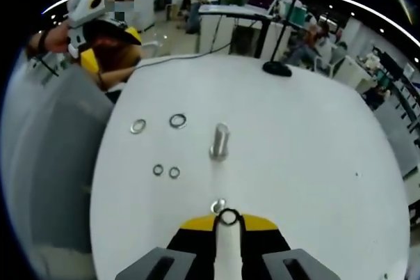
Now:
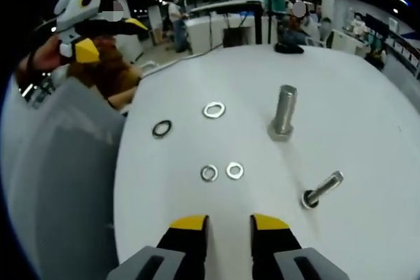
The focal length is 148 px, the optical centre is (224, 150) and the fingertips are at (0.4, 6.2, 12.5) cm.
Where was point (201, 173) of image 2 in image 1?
[154, 168]
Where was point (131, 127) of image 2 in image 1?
[116, 118]
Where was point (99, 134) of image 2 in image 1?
[91, 112]
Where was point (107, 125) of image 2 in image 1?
[98, 110]
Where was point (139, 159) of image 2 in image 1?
[117, 146]
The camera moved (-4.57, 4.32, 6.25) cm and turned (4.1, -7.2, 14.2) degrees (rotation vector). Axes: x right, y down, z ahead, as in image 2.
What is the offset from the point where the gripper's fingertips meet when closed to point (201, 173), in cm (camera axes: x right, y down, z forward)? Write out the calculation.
In image 1: (154, 168)
Lens distortion: too large to triangulate
Estimated depth ≈ 16.0 cm
Right of the camera = (x - centre x) * depth / focal length = (201 - 224) * 16.0 / 148 = -2.5 cm
Down from the camera = (y - centre y) * depth / focal length = (173 - 150) * 16.0 / 148 = 2.5 cm
Offset = (right, down, depth) - fingertips = (-2.5, 2.5, 16.0) - (0.4, 6.2, 12.5) = (-2.9, -3.7, 3.5) cm
Would the fingertips close on that exact spot? no
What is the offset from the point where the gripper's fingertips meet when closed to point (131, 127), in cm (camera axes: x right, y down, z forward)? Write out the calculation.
In image 1: (116, 118)
Lens distortion: too large to triangulate
Estimated depth ≈ 22.7 cm
Right of the camera ≈ -16.7 cm
Down from the camera ≈ -4.3 cm
Offset = (right, down, depth) - fingertips = (-16.7, -4.3, 22.7) - (0.4, 6.2, 12.5) = (-17.1, -10.5, 10.2) cm
Would the fingertips close on that exact spot? no
